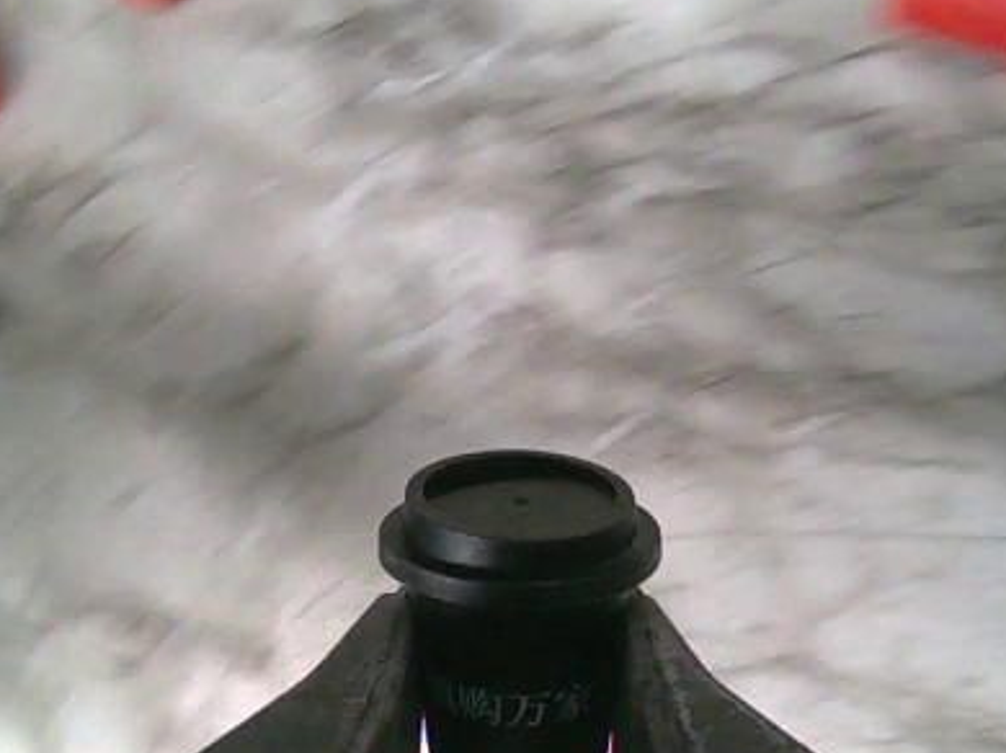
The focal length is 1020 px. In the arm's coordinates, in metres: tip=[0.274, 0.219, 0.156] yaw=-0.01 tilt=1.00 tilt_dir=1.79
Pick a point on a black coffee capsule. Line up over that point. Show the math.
Black coffee capsule: pixel (519, 553)
Spot straight below the gripper: (691, 604)
Error right in the image ≈ 0.015 m (as if seen from straight overhead; perspective puts the point's pixel left of the landing spot)
Error up in the image ≈ 0.009 m
Image right, in the arm's axes = (cos(yaw), sin(yaw)) = (cos(-0.01), sin(-0.01)) = (1.000, -0.010)
Image up, in the arm's axes = (-sin(yaw), cos(yaw)) = (0.010, 1.000)
Move = error right × image right + error up × image up = 0.015 × (1.000, -0.010) + 0.009 × (0.010, 1.000) = (0.015, 0.009) m
Target = tip + move = (0.274, 0.219) + (0.015, 0.009) = (0.289, 0.228) m
Length of the move = √(0.015² + 0.009²) = 0.017 m
Lined up before moving (within 0.02 m)? 0.017 < 0.02, so yes
